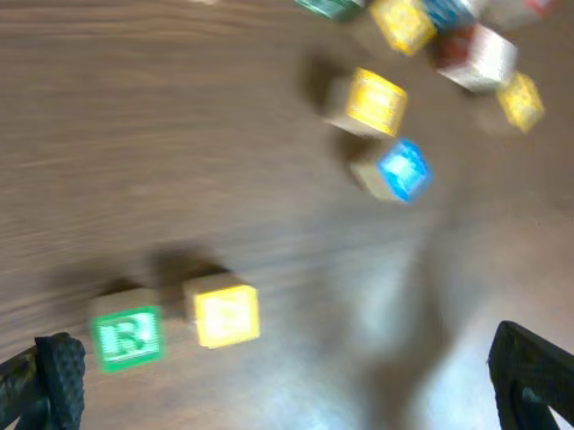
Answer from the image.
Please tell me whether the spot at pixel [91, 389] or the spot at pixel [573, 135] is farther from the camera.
The spot at pixel [573, 135]
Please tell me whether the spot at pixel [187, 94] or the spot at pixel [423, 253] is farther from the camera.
The spot at pixel [423, 253]
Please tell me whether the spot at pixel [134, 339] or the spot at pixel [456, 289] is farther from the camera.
The spot at pixel [456, 289]
